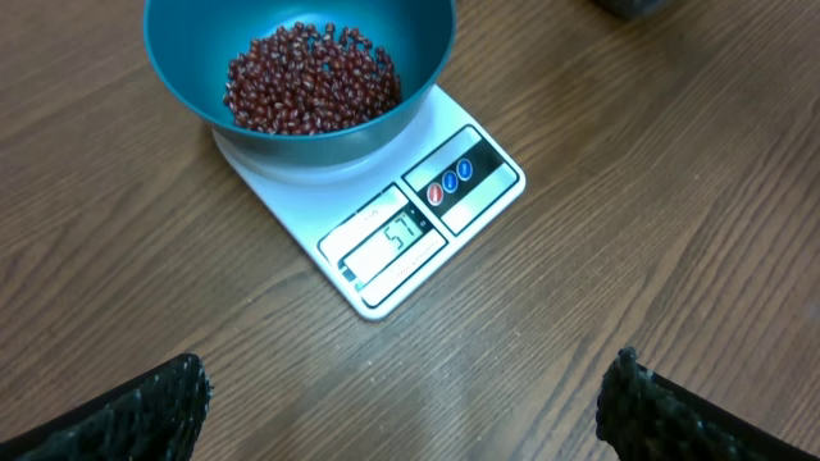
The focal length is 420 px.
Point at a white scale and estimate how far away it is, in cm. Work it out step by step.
Position in the image: (379, 213)
Endpoints: (290, 232), (449, 96)
Span in the image = √((449 − 290)² + (232 − 96)²) = 209 px
Physical span ≈ 15.0 cm
Distance from the camera = focal length × physical span ÷ span in the image = 420 × 15.0 ÷ 209 = 30.1 cm
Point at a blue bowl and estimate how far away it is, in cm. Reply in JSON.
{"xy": [200, 31], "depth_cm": 25.7}
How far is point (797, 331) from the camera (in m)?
0.285
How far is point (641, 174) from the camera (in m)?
0.321
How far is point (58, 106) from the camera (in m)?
0.309
